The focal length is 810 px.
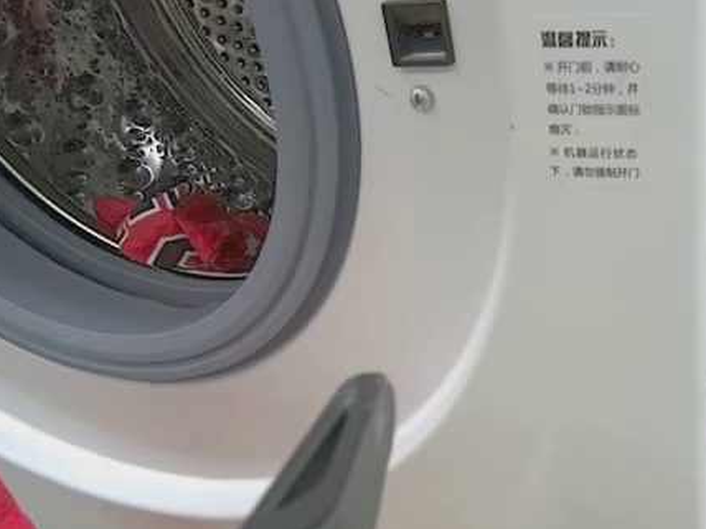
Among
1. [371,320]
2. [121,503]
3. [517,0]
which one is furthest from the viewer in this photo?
[121,503]

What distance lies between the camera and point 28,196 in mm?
507

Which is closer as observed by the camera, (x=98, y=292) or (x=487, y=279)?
(x=487, y=279)

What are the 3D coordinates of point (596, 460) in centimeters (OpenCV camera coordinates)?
(9.1, 7.4, 29.3)

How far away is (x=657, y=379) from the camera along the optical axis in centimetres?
26.1

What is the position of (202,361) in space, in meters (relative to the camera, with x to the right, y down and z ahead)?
(-0.067, 0.044, 0.384)

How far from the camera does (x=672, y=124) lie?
21.6 centimetres

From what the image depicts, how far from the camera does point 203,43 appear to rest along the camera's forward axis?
2.328 ft

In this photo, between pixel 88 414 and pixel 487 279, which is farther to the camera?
pixel 88 414

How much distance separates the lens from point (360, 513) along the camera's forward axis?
0.289ft

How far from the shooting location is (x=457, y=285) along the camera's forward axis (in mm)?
298

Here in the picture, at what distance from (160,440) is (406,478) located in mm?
155

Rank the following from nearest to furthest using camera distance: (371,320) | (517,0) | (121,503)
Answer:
(517,0) → (371,320) → (121,503)

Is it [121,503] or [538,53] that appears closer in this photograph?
[538,53]

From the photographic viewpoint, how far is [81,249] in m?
0.487

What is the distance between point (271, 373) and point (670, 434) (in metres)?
0.182

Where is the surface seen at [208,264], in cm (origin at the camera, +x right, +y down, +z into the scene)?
(-7.6, 0.1, 46.4)

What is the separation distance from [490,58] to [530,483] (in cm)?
16.7

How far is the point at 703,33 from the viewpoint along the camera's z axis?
0.663ft

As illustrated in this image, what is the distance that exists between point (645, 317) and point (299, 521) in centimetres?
19.7

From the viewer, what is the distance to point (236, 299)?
0.353 meters

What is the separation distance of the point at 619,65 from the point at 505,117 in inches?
1.84

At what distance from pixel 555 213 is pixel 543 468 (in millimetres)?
114
